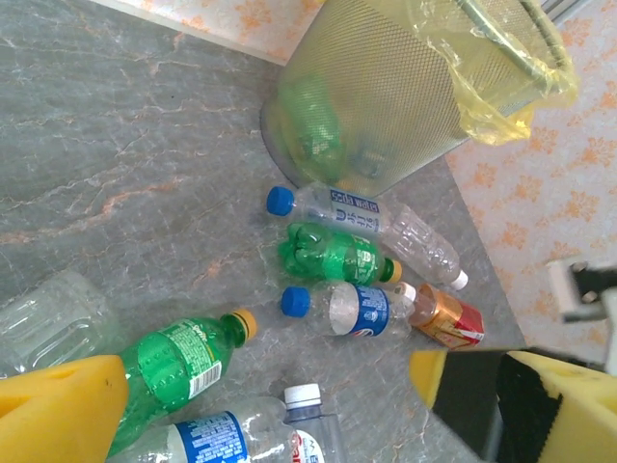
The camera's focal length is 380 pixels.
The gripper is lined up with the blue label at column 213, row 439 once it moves 7 cm left and 17 cm down.
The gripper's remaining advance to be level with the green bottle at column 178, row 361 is 13 cm.
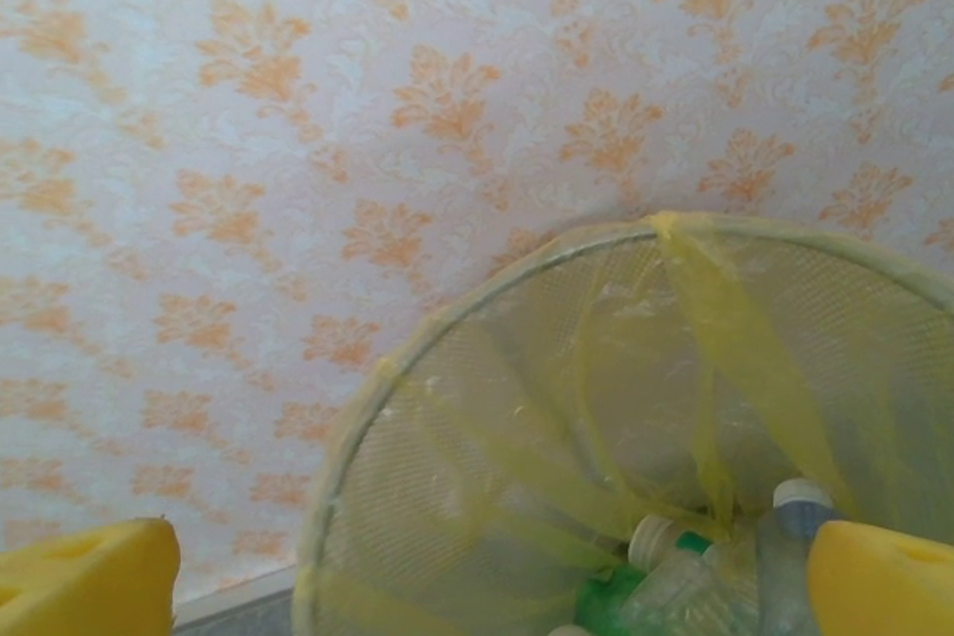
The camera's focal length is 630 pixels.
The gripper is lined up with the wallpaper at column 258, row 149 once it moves 13 cm left and 1 cm up.
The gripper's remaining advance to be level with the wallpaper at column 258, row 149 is 27 cm.
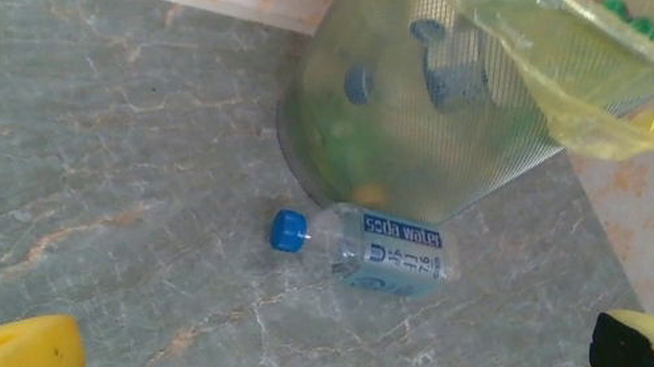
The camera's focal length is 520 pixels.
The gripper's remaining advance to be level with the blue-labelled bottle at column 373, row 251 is 26 cm.
